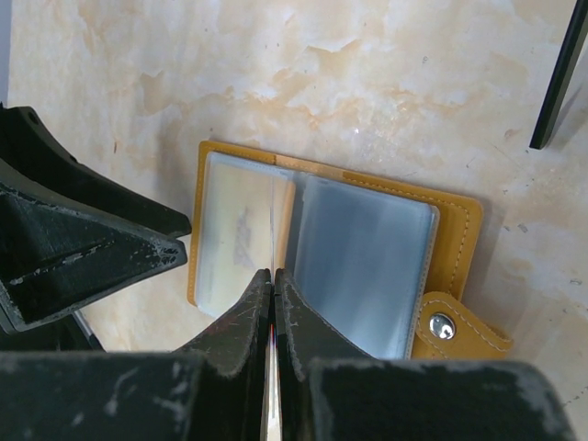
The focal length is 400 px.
Please report the distance between the lens and the spot at pixel (218, 23). Reply in plain English.
Answer:
Approximately 0.222 meters.
Please report the distance between the lens and the spot at pixel (219, 272). Reply in plain English.
Answer:
Approximately 0.221 meters.
Please report the distance between the lens and the spot at pixel (186, 379). Reply in plain English.
Answer:
Approximately 0.032 meters.
Please report the distance between the lens and the spot at pixel (442, 338). Reply in plain English.
Answer:
Approximately 0.141 meters.
Please report the distance between the lens and the spot at pixel (458, 318). Reply in plain English.
Answer:
Approximately 0.135 meters.
Please report the distance between the lens and the spot at pixel (167, 47). Reply in plain English.
Answer:
Approximately 0.255 meters.
What's the depth to the spot at pixel (406, 28)? Reply in plain English.
Answer:
Around 0.154 meters.
